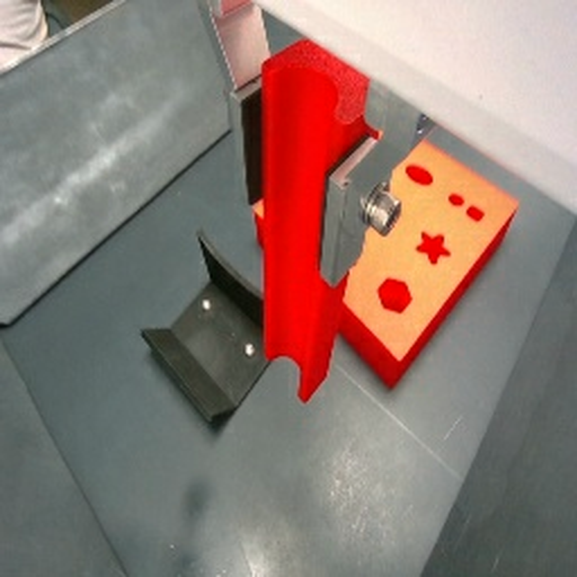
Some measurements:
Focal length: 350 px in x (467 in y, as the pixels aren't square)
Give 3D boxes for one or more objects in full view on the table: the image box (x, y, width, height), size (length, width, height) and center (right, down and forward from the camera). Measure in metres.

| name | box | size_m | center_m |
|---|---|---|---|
| black bracket | [142, 232, 126, 189] | [0.119, 0.110, 0.051] | [-0.088, 0.041, 0.397] |

